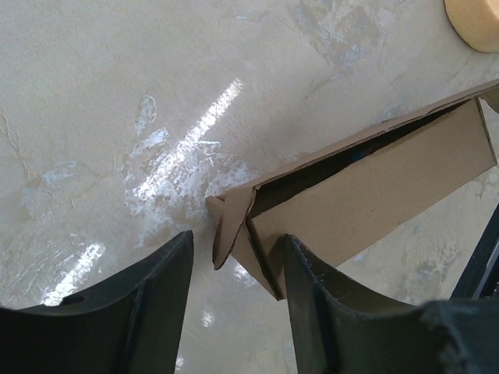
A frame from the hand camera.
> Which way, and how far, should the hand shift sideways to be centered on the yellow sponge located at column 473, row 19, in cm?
Right: 23.0 cm.
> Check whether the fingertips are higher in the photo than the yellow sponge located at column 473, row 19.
No.
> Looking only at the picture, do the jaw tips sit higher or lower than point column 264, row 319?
Higher.
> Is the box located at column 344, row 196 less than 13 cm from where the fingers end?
Yes.
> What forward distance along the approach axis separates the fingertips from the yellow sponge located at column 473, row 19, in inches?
9.7 in.
